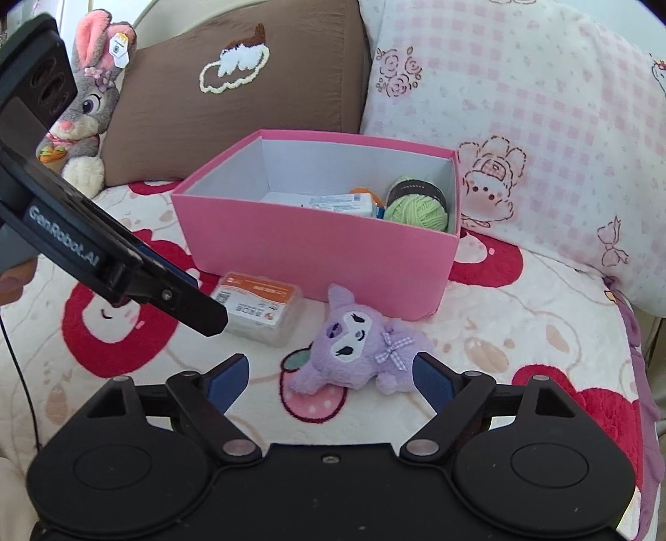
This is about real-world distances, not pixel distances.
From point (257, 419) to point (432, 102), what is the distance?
16.02 inches

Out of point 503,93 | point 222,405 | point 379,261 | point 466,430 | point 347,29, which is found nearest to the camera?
point 466,430

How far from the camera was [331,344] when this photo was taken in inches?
9.70

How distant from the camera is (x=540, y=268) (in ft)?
1.13

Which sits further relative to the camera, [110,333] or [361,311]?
[110,333]

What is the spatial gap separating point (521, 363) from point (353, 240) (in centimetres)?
19.9

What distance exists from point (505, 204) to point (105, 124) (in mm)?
852

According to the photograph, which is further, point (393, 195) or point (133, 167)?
point (133, 167)

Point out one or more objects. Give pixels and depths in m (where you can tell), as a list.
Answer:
- green yarn ball (416,212): 0.315 m
- pink box (316,249): 0.271 m
- white packets (337,204)

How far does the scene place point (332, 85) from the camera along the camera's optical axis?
37.2cm

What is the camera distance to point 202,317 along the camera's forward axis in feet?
0.48

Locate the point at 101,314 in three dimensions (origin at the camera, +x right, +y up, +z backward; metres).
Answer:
(-0.283, -0.032, -0.309)

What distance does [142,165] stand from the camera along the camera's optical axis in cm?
52.8

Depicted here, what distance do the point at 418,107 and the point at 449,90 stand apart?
0.164ft

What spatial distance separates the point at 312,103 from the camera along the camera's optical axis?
1.270 ft

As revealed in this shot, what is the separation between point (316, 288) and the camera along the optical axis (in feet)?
1.01

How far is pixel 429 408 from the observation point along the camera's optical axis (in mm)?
232

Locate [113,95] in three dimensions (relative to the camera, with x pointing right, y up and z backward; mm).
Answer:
(-525, 469, -506)
